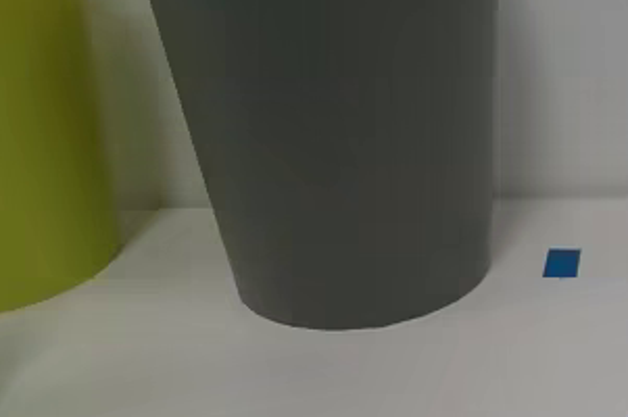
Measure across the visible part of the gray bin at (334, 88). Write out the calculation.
Real size ≈ 16.2 cm
Opposite edges: (189, 125), (493, 79)
Apparent size = sqrt((493 - 189)^2 + (125 - 79)^2) = 307 px
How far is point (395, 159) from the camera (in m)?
0.404
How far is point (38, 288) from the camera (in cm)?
52.9
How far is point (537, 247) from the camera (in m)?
0.505
